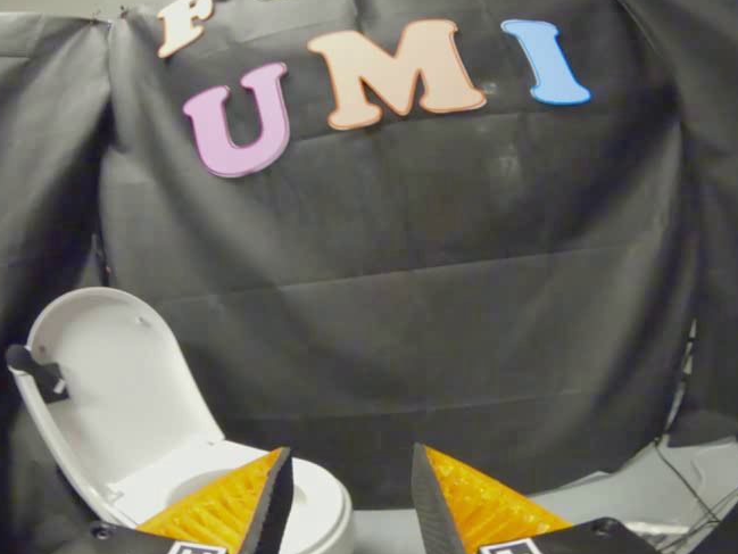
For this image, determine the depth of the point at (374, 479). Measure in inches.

33.4 inches

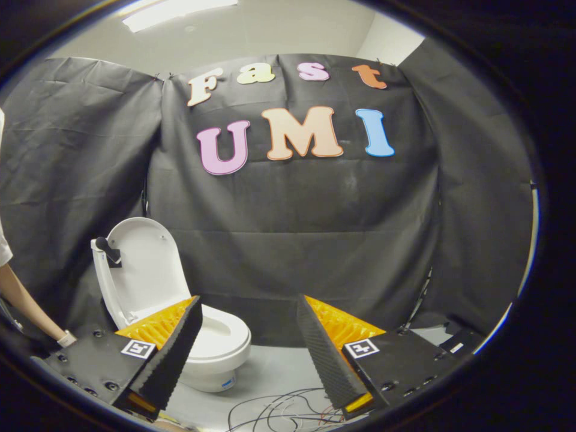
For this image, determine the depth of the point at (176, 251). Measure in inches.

27.4 inches

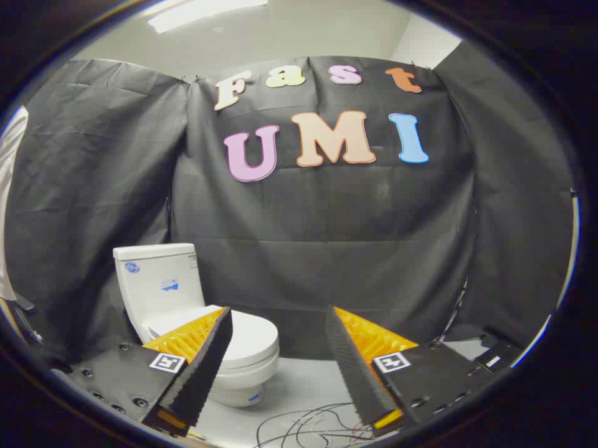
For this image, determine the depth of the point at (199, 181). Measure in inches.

37.9 inches

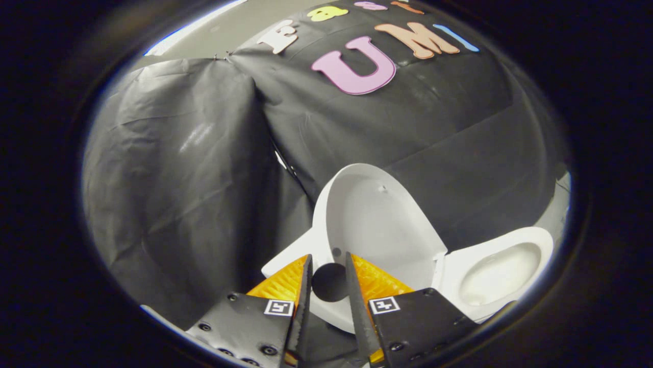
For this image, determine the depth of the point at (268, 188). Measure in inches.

22.8 inches

